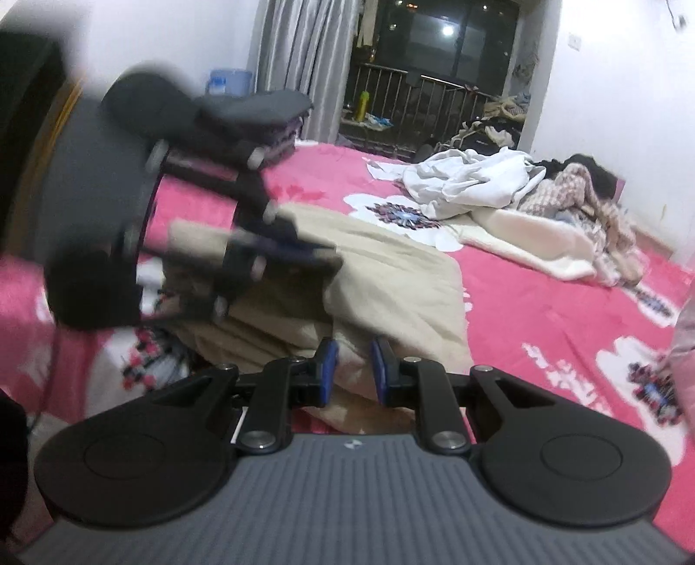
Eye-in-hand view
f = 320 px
<question>Is pixel (253,97) more remote from the camera than pixel (551,351)?</question>
<answer>yes</answer>
<question>Pixel (265,107) or pixel (575,231), farther from camera?</question>
<answer>The more distant is pixel (265,107).</answer>
<question>i need the depth for pixel (267,151)</question>
<answer>It's roughly 66.8 cm from the lens.</answer>
<question>How far is pixel (551,351) away from pixel (267,151)?</question>
<answer>Best guess: 65.0 cm.</answer>
<question>How far is pixel (498,85) from where the picture was taken?</question>
<answer>About 282.7 cm.</answer>
<question>Estimate the camera's range to pixel (388,115).</question>
<answer>It's about 319.1 cm away.</answer>
